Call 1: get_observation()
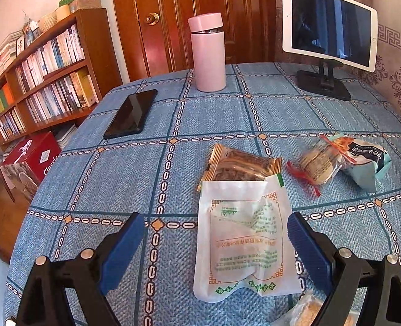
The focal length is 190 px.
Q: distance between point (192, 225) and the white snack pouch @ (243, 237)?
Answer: around 0.055 meters
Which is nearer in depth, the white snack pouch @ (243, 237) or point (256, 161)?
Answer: the white snack pouch @ (243, 237)
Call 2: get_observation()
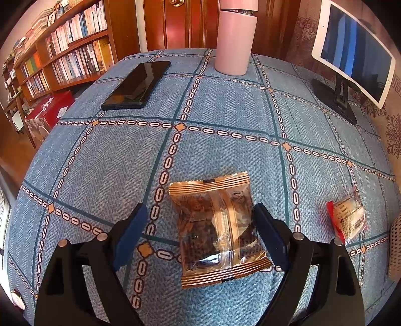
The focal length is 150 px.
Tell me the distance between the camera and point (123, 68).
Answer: around 0.278 meters
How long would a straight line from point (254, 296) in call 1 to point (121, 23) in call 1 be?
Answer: around 1.149 meters
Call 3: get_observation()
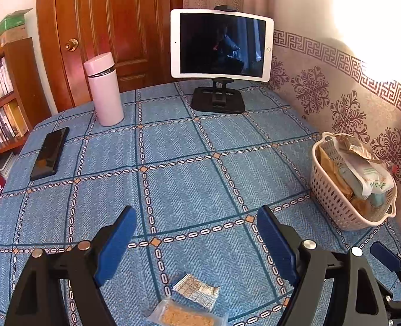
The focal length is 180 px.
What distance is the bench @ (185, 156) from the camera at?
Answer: around 0.317 meters
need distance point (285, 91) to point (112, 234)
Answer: around 0.573 meters
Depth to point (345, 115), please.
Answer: around 0.297 meters
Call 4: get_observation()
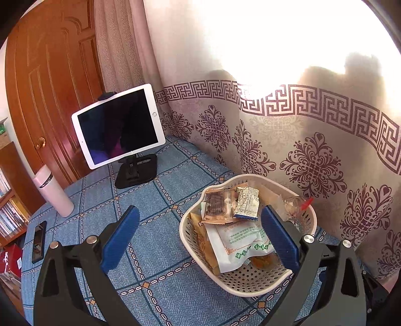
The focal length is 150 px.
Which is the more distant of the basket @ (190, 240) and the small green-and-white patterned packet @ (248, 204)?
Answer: the basket
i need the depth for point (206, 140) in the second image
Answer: around 0.159 meters
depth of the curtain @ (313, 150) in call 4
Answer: around 0.210 meters
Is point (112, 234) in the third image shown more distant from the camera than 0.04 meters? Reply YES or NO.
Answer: YES
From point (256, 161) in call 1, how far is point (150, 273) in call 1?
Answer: around 0.154 meters
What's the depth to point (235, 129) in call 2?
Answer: around 0.170 meters
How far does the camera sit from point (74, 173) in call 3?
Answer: around 0.277 meters
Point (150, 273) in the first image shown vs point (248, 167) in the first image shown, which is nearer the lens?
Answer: point (150, 273) in the first image shown
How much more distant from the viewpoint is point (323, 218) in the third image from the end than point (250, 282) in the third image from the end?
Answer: around 0.024 meters
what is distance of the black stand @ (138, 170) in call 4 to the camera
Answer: around 0.434 meters
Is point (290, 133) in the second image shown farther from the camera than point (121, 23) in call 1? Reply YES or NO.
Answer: NO
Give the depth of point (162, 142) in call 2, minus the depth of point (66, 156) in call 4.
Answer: -0.586 meters
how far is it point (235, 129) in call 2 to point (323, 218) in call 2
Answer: around 0.141 meters
